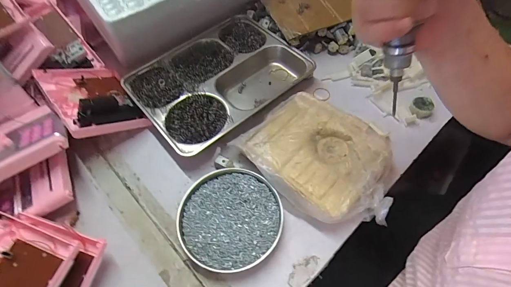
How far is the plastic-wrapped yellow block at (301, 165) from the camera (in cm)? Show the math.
Endpoints: (256, 126), (377, 207)
Actual size ≈ 21.0 cm
Size in the image = √((377 - 256)² + (207 - 126)²) = 146 px
Focal length ≈ 290 px
Distance = focal length · actual size / size in the image = 290 · 21.0 / 146 = 41.7 cm
